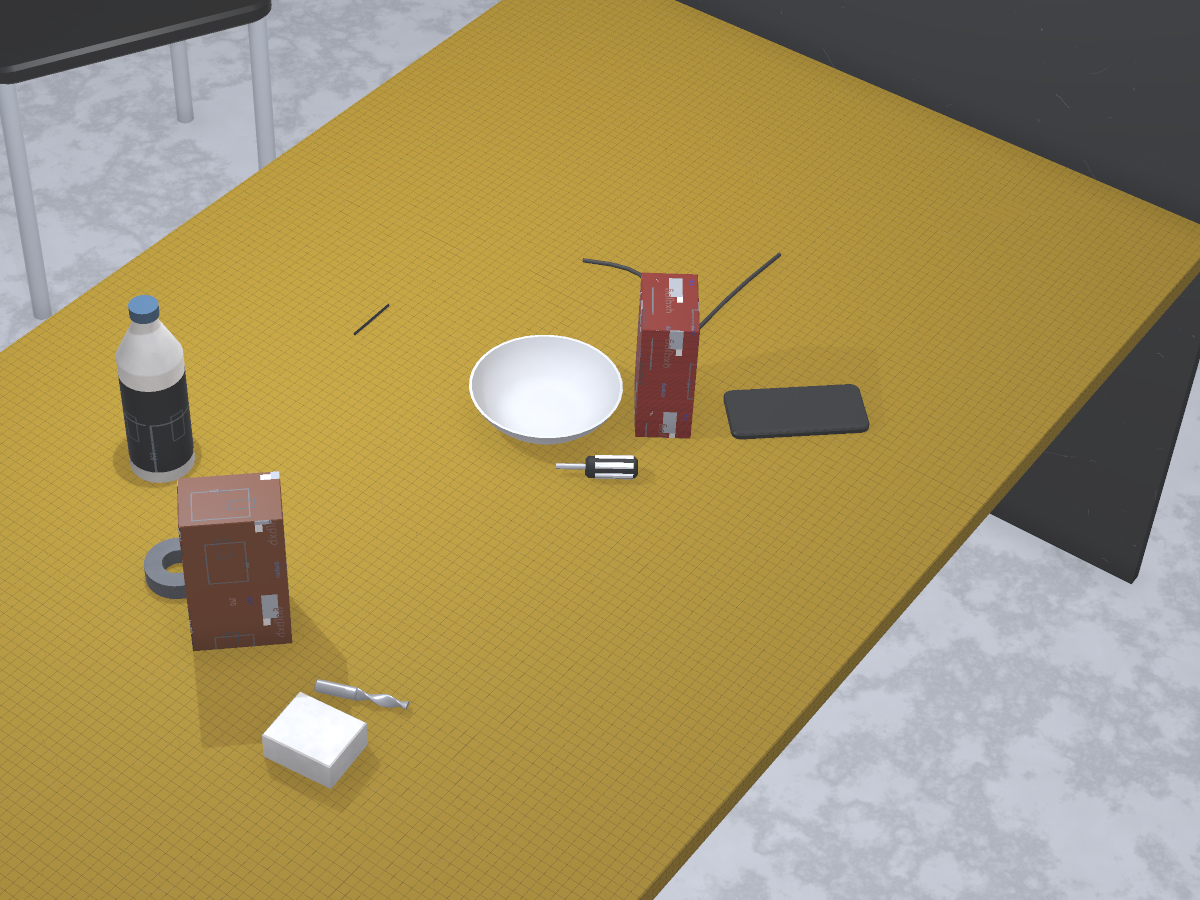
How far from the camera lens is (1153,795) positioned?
3.022m

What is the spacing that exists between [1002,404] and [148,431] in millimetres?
934

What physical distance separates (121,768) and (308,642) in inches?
9.00

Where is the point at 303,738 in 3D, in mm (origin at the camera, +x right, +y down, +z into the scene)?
(-277, 269, 2206)

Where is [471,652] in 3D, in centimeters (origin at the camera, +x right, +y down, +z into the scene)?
(-12.7, 20.0, 233.6)

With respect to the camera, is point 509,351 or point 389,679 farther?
point 509,351

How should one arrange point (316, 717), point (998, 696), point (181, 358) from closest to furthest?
point (316, 717) → point (181, 358) → point (998, 696)

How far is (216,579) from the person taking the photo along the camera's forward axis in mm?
2257

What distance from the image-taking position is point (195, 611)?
228.3 centimetres

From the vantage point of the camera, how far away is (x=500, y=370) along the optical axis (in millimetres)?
2605

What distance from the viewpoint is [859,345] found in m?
2.693

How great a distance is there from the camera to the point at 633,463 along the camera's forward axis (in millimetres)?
2505

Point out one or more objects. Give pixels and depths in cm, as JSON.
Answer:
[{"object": "box", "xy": [234, 560], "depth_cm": 224.3}, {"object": "screwdriver", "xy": [606, 467], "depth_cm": 250.3}]

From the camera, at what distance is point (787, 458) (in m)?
2.554

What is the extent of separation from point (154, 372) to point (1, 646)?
311 mm

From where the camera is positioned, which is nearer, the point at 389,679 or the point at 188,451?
the point at 389,679

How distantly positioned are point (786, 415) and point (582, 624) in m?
0.380

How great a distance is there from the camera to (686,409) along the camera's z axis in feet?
8.332
